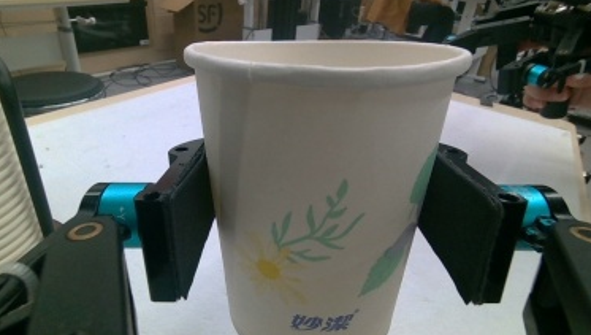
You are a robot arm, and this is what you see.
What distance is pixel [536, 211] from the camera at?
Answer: 7.9 centimetres
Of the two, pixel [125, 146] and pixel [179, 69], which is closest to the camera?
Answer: pixel [125, 146]
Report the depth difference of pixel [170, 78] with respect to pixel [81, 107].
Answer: 202.1 centimetres
